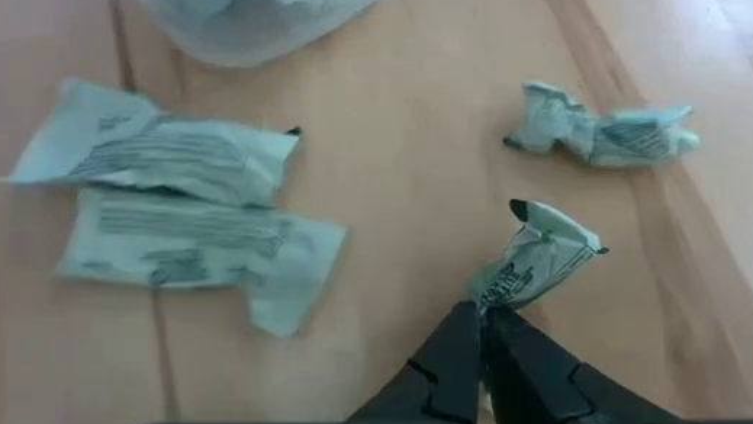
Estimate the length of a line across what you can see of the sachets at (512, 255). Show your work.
Real span: about 2.8 cm
Edges: (469, 284), (570, 219)
Span in pixels = sqrt((570 - 469)^2 + (284 - 219)^2) = 120 px
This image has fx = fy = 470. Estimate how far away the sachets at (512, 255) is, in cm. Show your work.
Depth = focal length * real span / span in pixels = 470 * 2.8 / 120 = 11.0 cm
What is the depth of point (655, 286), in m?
0.119
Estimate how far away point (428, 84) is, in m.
0.129
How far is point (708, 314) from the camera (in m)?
0.119
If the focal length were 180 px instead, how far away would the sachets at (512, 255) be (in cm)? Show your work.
Depth = focal length * real span / span in pixels = 180 * 2.8 / 120 = 4.2 cm
